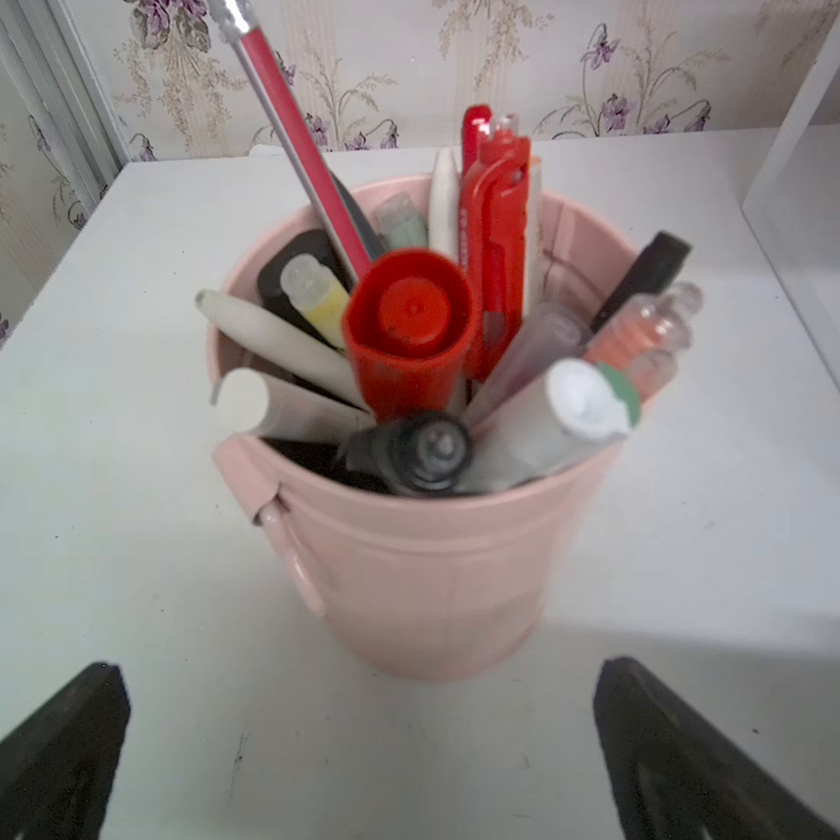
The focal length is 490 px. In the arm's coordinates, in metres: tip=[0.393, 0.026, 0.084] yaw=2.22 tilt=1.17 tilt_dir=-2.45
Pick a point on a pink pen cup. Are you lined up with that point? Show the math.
Pink pen cup: pixel (428, 565)
Where the gripper would land if lowered straight down: (388, 746)
Error right in the image: about 0.014 m
Error up in the image: about 0.015 m
Image right, in the arm's axes = (cos(yaw), sin(yaw)) = (cos(2.22), sin(2.22)) = (-0.605, 0.797)
Image up, in the arm's axes = (-sin(yaw), cos(yaw)) = (-0.797, -0.605)
Move = error right * image right + error up * image up = 0.014 * (-0.605, 0.797) + 0.015 * (-0.797, -0.605) = (-0.020, 0.002) m
New position = tip + move = (0.393, 0.026) + (-0.020, 0.002) = (0.373, 0.028) m
Distance to move = sqrt((-0.020)^2 + 0.002^2) = 0.02010 m
Lined up (within 0.02 m)? 0.02010 >= 0.02, so no
